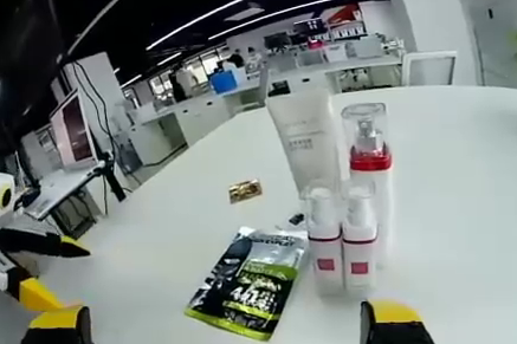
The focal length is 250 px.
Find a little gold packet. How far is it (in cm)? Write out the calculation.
Position in the image: (245, 189)
Opposite edges: (229, 195), (261, 186)
Size in pixels = sqrt((261 - 229)^2 + (195 - 186)^2) = 33 px
Actual size ≈ 6.7 cm
Distance from the camera = focal length * actual size / size in pixels = 250 * 6.7 / 33 = 50.8 cm
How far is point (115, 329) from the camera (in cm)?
28.4
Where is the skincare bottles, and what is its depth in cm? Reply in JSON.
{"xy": [346, 227], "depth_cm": 17.4}
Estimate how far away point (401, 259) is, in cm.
22.0
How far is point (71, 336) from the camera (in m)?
0.067
